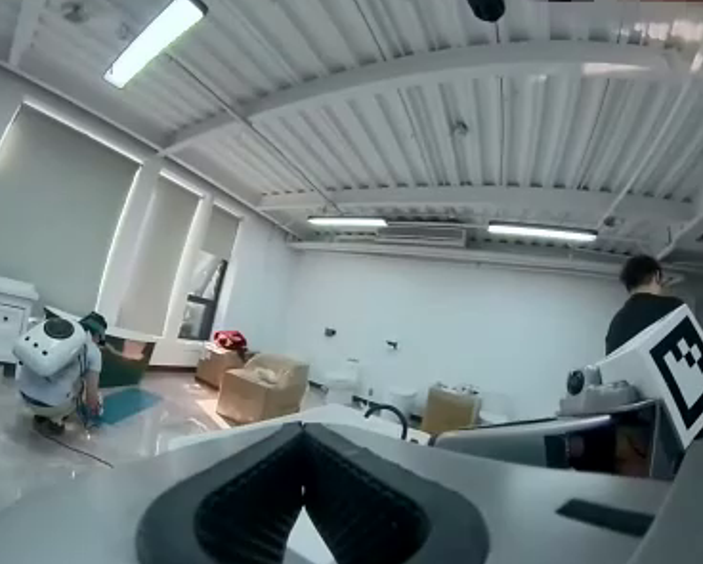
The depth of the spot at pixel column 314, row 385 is 4.93 m.
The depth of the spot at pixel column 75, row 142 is 2.05 m.
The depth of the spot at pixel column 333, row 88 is 1.86 m.
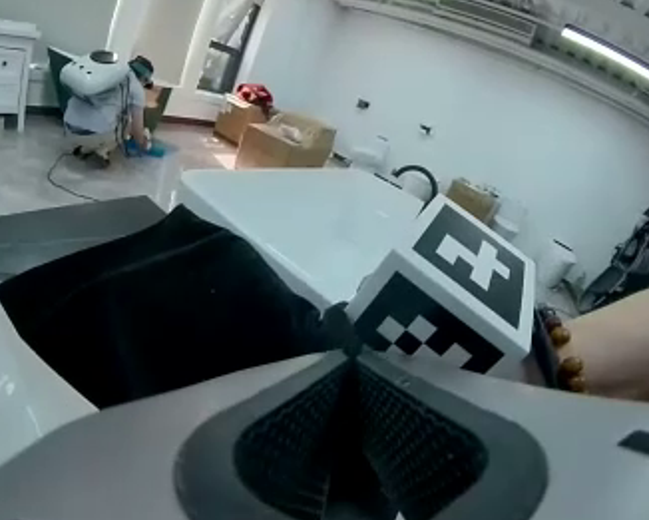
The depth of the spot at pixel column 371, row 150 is 4.23 m.
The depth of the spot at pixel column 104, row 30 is 2.11 m.
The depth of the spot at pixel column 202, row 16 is 2.77 m.
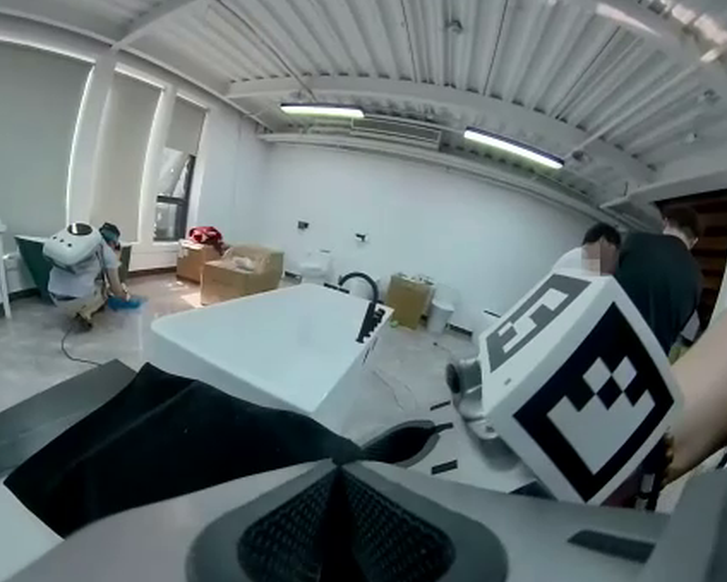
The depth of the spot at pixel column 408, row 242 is 4.42 m.
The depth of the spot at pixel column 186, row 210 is 3.68 m.
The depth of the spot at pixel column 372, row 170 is 4.39 m.
